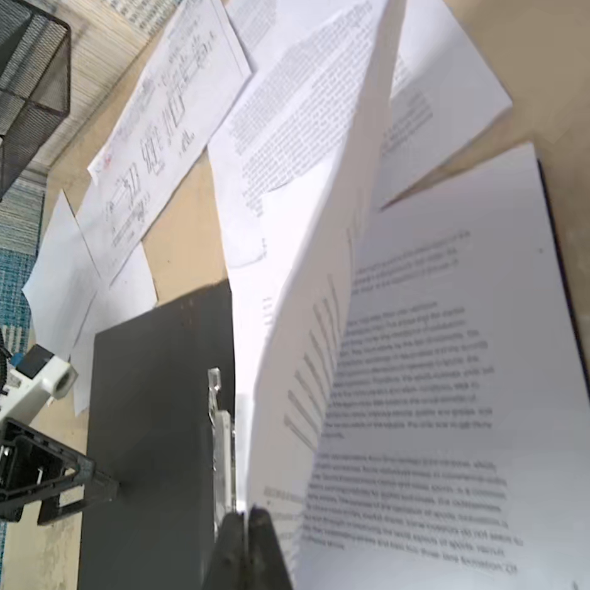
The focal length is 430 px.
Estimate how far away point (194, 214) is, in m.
0.413
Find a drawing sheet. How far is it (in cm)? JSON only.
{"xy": [195, 74], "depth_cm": 45.1}
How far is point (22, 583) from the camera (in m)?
0.608
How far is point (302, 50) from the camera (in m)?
0.329
